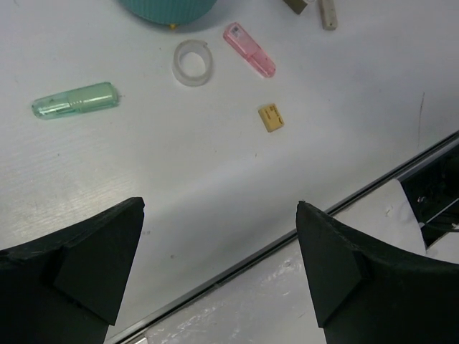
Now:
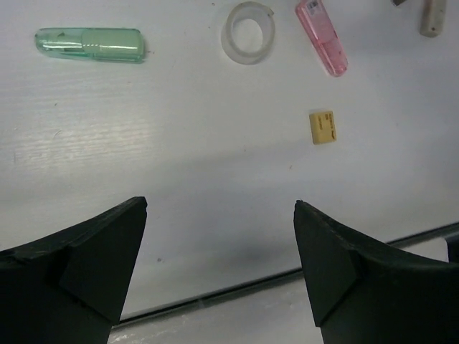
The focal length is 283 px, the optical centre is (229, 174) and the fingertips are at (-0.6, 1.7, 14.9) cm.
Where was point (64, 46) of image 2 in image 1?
[56, 108]
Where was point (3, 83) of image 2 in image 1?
[15, 148]
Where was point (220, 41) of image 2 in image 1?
[173, 74]
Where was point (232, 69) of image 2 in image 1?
[186, 92]
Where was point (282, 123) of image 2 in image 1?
[238, 123]
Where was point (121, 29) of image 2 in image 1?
[96, 85]
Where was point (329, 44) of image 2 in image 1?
[256, 55]
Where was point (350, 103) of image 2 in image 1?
[286, 94]
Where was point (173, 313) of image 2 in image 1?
[199, 298]
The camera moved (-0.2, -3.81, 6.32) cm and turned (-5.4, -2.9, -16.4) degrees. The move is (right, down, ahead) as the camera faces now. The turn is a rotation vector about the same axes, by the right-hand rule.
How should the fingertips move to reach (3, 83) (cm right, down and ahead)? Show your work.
Same point in image 1: (15, 148)
Lens distortion: small
With the camera's turn undone = (15, 148) rotated by (5.4, 2.9, 16.4) degrees = (51, 66)
Parallax in x = 51 - 3 = 48 px
Pixels from centre = 51 - 229 = -178 px
Depth = (focal length * move right - pixels from centre * move ahead) / parallax = (283 * (-0.2) - (-178) * 6.32) / 48 = (-56.6 - (-1124.96)) / 48 = 1068.36 / 48 = 22.3 cm
Right of the camera: about -18.1 cm
Down from the camera: about -7.3 cm
Offset = (right, down, depth) - fingertips = (-18.1, -7.3, 22.3) - (-0.6, 1.7, 14.9) = (-17.5, -9.0, 7.4) cm
Between the fingers? no
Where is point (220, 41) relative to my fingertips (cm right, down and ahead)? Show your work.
Same point in image 1: (173, 74)
Lens distortion: small
With the camera's turn undone = (173, 74) rotated by (5.4, 2.9, 16.4) degrees = (221, 34)
Parallax in y = 34 - 41 = -7 px, too small to triangulate
Depth: about 27.1 cm
Right of the camera: about -0.9 cm
Down from the camera: about -12.9 cm
Offset = (right, down, depth) - fingertips = (-0.9, -12.9, 27.1) - (-0.6, 1.7, 14.9) = (-0.3, -14.6, 12.2) cm
Between the fingers? no
